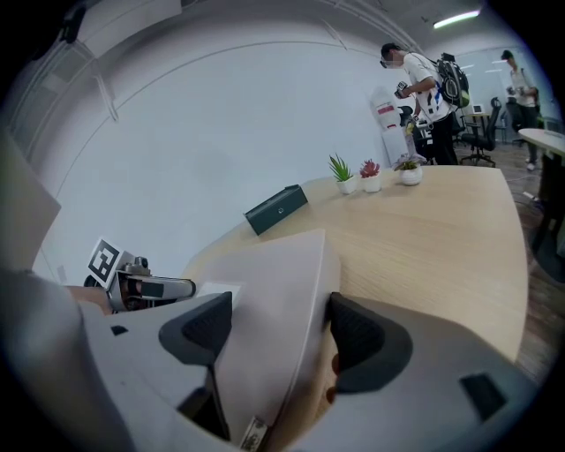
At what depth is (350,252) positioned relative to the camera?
200mm

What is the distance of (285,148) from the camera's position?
88.1 cm

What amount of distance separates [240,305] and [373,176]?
15.57 inches

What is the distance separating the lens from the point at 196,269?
1.700 feet

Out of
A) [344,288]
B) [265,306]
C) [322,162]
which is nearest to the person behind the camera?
[265,306]

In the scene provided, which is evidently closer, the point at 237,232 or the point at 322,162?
the point at 237,232

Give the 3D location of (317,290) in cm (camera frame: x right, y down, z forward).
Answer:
(2.1, 3.8, 7.6)

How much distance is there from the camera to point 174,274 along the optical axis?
31.35 inches

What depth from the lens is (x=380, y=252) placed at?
16.6 centimetres

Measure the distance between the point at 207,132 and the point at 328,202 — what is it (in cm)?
87.2

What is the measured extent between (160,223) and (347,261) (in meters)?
1.05

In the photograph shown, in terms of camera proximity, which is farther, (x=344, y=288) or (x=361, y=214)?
(x=361, y=214)

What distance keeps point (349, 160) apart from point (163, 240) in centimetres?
164.1

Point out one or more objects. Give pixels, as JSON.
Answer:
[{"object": "person", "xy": [423, 89]}]

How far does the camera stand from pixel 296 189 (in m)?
0.50

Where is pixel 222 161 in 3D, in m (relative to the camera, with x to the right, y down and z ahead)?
(-0.386, -0.429, 0.764)

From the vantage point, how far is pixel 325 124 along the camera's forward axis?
937 mm

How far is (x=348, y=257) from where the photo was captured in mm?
194
